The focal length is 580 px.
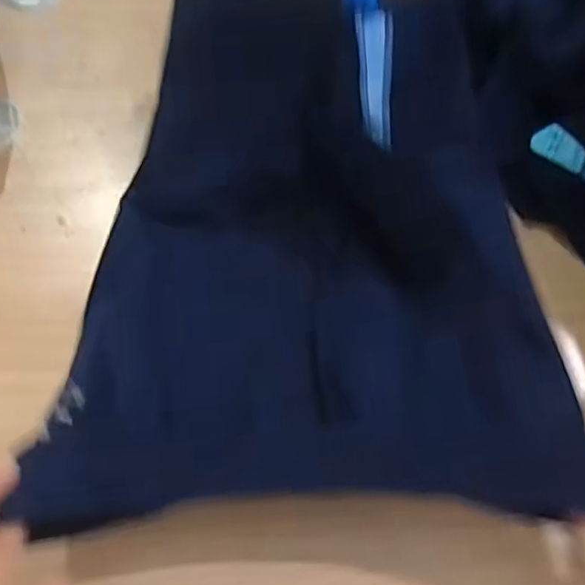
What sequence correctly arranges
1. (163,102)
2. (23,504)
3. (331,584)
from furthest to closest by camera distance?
(163,102)
(331,584)
(23,504)

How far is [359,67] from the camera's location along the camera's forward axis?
46.7cm

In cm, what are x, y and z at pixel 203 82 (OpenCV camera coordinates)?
(-6.8, -16.1, 44.6)

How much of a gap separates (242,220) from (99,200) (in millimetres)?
138

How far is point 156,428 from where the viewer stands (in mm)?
373

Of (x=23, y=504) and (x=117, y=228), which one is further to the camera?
(x=117, y=228)

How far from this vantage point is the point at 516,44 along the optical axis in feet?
1.571

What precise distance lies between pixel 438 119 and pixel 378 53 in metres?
0.093

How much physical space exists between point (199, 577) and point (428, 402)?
178 mm

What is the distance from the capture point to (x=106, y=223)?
0.501 meters

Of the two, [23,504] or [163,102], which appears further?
[163,102]

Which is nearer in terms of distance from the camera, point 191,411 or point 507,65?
point 191,411

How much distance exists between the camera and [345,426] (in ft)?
1.240

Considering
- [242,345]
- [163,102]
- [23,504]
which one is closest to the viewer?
[23,504]

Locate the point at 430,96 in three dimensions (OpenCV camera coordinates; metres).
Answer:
(0.127, -0.180, 0.529)

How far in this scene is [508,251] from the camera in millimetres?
406

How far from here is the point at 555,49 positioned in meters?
0.451

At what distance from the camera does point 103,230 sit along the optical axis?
49.7cm

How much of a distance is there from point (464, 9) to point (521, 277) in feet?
0.910

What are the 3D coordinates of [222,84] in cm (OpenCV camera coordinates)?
(-5.4, -15.9, 44.6)

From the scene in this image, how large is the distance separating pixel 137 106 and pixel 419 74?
26.9cm

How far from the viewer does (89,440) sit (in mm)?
355

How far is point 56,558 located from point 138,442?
0.247ft
